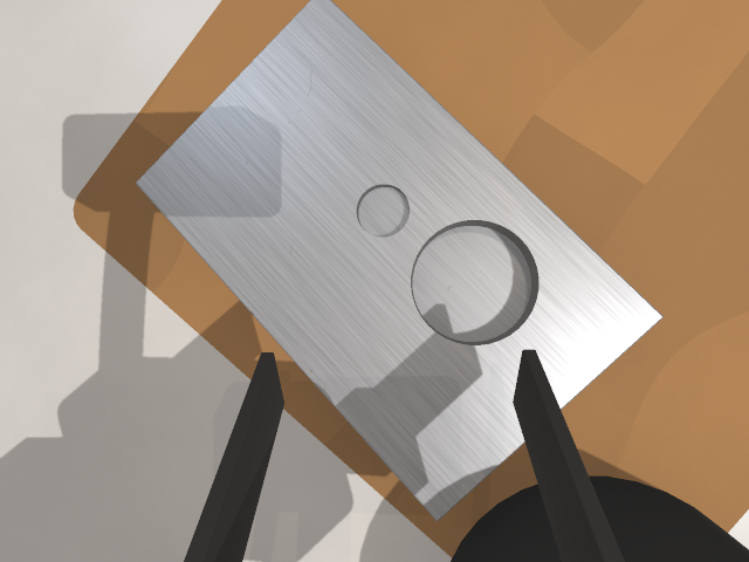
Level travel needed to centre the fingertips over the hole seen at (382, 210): 2.0 inches
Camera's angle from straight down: 8 degrees
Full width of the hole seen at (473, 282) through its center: 1.6 inches
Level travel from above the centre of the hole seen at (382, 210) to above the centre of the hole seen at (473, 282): 1.5 inches
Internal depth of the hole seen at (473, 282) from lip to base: 0.4 inches
